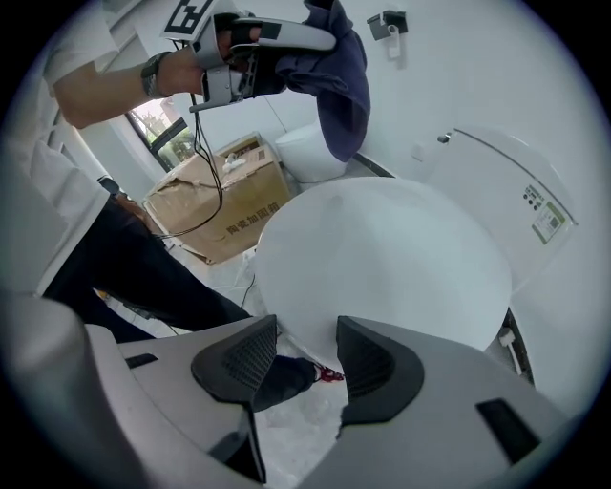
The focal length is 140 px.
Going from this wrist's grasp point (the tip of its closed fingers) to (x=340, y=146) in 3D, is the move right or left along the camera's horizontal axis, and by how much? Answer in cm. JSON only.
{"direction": "right", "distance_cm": 5.0}

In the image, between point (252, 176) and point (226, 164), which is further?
point (226, 164)

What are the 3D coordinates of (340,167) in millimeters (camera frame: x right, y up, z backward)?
(284, 695, -1139)

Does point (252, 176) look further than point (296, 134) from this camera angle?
No

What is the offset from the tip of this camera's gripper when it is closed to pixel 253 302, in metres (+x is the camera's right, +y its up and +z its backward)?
(-0.290, -0.247, -0.632)

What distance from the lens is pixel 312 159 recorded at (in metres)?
1.051

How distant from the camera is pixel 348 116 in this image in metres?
0.124

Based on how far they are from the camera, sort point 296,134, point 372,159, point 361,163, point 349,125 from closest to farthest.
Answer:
1. point 349,125
2. point 296,134
3. point 372,159
4. point 361,163

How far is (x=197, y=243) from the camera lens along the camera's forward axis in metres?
0.795

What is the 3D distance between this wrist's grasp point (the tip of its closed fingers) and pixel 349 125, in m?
0.203

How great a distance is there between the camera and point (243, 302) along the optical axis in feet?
2.475

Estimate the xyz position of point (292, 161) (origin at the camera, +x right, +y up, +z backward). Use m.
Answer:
(-0.124, 0.718, -1.097)

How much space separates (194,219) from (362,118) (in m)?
0.885

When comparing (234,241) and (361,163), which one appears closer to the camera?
(234,241)

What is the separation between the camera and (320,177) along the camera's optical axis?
1195 millimetres

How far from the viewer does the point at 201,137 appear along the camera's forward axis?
43.35 inches

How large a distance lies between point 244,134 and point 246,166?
96.4cm

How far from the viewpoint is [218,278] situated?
0.911 metres

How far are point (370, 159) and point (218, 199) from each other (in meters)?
1.241

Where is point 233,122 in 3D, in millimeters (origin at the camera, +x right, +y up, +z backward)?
(-762, 1288, -1110)

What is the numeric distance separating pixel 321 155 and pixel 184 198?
0.975m

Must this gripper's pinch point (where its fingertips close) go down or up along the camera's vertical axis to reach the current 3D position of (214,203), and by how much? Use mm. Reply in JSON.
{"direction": "up", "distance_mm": 284}

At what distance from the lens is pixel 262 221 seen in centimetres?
84.9

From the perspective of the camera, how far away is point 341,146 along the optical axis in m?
0.162

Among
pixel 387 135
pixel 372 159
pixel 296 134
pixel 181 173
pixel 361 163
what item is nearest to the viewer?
pixel 181 173

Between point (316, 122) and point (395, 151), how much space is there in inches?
27.61

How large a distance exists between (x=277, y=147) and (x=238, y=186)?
653 millimetres
